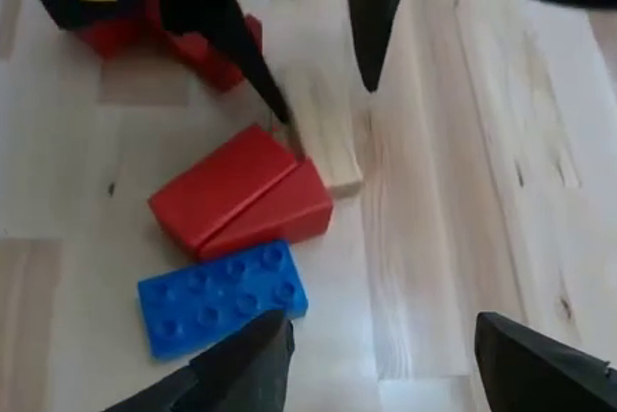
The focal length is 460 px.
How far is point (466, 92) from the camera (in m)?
0.271
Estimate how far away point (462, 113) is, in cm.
26.5
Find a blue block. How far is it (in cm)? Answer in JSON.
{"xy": [201, 299], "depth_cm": 18.5}
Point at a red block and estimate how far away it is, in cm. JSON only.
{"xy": [210, 193], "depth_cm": 19.1}
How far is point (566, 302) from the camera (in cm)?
23.1
